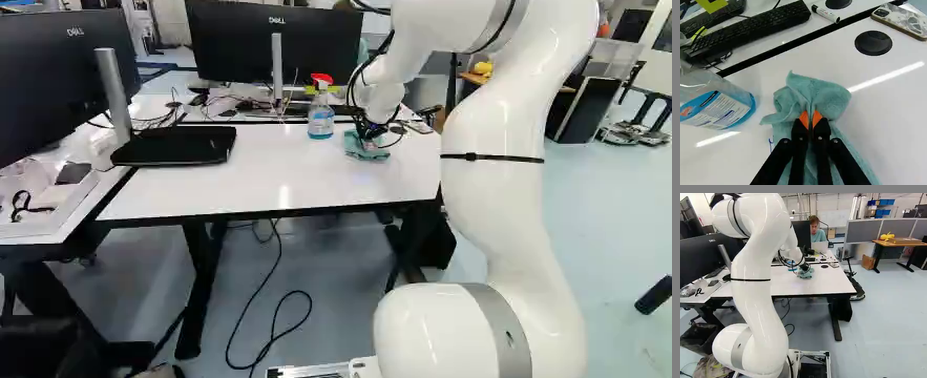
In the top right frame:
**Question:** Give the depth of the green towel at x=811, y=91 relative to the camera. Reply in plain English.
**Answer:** The camera sees the green towel at x=811, y=91 at a depth of 16.7 centimetres.

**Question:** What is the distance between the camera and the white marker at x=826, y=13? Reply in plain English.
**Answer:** The white marker at x=826, y=13 appears at a camera distance of 32.5 centimetres.

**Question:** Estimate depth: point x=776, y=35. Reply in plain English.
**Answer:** The camera sees point x=776, y=35 at a depth of 35.6 centimetres.

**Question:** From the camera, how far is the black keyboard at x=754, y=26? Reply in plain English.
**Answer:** The camera is separated from the black keyboard at x=754, y=26 by 35.2 centimetres.

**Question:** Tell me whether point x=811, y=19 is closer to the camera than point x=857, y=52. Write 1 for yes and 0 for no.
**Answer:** 0

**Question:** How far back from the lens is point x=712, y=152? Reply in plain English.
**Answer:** From the lens, point x=712, y=152 is about 23.3 centimetres away.

